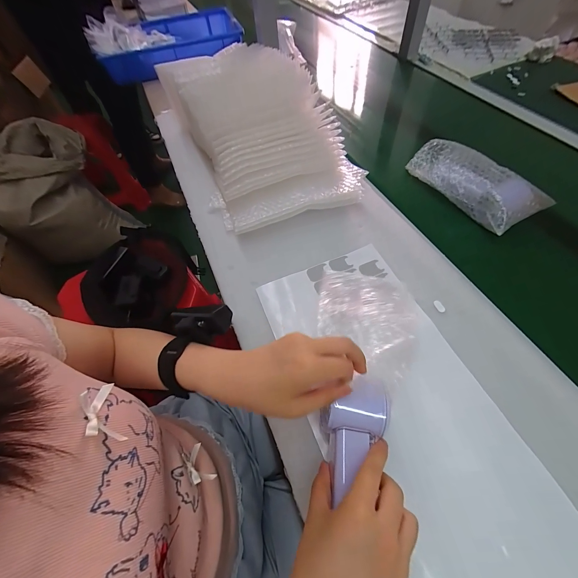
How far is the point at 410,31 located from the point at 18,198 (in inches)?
59.11

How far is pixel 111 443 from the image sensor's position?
19.0 cm

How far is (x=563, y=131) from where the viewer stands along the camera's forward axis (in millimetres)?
572

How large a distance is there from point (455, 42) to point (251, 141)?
807 mm

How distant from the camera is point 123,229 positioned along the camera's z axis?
0.71 m

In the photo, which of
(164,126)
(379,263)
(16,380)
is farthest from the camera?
(164,126)

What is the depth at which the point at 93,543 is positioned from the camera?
159mm

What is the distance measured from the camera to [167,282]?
0.63 metres

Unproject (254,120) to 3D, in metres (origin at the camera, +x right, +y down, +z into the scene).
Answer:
(-0.056, -0.279, 0.446)

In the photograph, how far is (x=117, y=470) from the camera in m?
0.19

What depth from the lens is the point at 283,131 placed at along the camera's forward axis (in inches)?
17.74

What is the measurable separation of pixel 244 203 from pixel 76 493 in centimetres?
38.5

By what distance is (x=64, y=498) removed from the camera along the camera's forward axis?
0.15 m

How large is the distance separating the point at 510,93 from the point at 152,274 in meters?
0.98

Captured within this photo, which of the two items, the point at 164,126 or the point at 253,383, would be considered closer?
the point at 253,383

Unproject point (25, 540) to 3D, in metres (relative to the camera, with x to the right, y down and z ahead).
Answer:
(-0.131, 0.125, 0.134)

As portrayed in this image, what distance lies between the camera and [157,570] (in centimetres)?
18.1

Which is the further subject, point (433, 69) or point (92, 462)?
point (433, 69)

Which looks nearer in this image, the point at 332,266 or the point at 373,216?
the point at 332,266

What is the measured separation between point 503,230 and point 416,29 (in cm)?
71.4

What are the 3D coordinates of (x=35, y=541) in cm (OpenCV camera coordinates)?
(-12.9, 12.9, 13.8)

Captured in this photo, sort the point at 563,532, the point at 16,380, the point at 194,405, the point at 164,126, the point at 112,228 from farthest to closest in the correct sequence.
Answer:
the point at 112,228
the point at 164,126
the point at 194,405
the point at 563,532
the point at 16,380

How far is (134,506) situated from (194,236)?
1.66m
